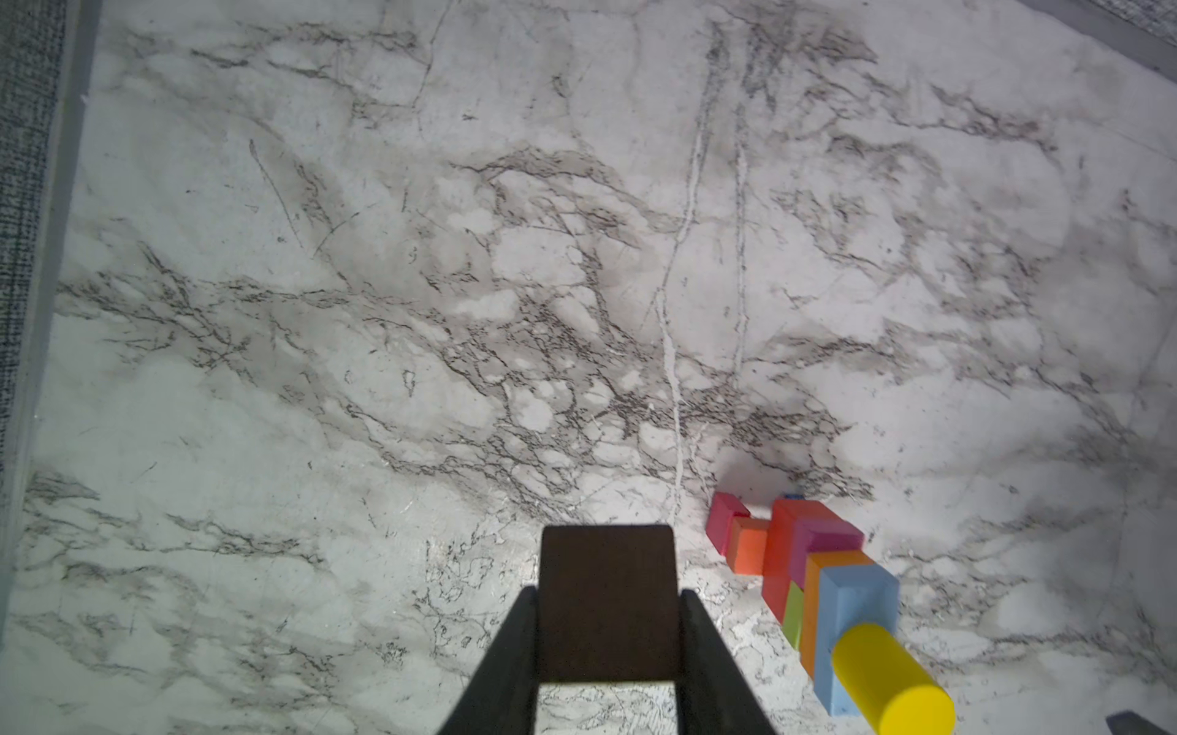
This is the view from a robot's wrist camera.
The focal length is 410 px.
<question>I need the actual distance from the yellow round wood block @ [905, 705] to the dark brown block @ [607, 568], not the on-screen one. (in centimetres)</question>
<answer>The distance is about 14.7 centimetres.</answer>
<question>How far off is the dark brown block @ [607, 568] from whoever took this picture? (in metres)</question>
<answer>It's roughly 0.087 metres from the lens.</answer>
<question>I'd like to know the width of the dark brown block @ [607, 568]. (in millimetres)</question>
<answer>I'd say 28 millimetres.</answer>
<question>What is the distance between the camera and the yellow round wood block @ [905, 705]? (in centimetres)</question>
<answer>The depth is 15.1 centimetres.</answer>
